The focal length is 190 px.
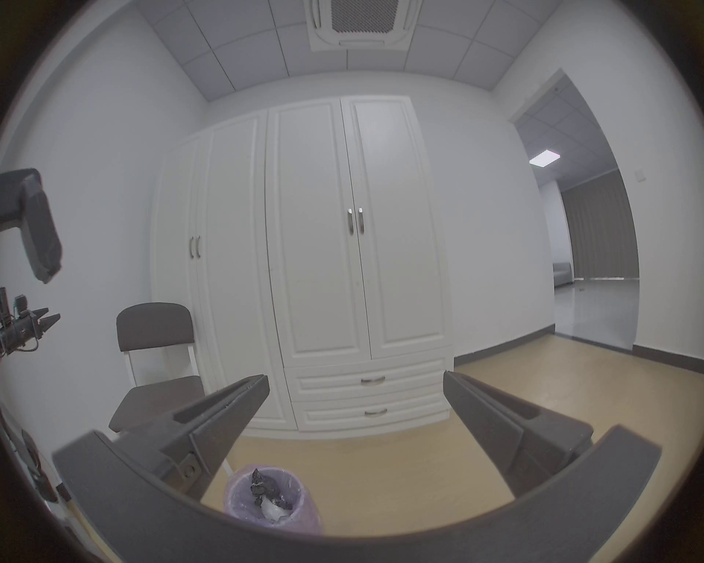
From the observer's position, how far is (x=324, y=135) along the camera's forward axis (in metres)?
0.778

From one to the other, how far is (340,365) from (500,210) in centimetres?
180.3

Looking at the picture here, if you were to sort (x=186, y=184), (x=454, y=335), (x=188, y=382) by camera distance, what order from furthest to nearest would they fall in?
(x=454, y=335) → (x=186, y=184) → (x=188, y=382)

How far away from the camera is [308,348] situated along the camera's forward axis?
0.797 meters

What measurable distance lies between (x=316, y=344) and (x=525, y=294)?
73.85 inches

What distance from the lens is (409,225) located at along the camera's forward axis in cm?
80.0

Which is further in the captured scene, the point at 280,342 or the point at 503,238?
the point at 503,238

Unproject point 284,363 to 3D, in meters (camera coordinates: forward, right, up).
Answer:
(0.795, -0.304, -0.367)

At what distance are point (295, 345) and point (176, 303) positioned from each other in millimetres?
689

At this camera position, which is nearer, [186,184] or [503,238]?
[186,184]

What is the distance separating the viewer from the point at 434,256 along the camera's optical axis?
2.642 ft

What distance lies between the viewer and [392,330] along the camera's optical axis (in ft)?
2.646

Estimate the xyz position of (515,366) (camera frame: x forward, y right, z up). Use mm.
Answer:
(1128, 1282, -654)

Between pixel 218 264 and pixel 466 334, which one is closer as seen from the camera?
pixel 218 264

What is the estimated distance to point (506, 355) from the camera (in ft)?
4.370

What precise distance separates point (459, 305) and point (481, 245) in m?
0.532

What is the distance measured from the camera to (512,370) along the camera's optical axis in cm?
110.0

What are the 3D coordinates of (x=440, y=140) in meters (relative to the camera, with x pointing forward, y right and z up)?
(1.350, 0.788, 1.254)

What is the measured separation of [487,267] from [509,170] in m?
1.085

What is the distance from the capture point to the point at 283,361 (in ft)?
2.607

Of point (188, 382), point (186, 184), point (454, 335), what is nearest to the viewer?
point (188, 382)

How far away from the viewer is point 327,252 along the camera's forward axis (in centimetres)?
79.3

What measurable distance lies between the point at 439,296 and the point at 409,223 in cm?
35.3
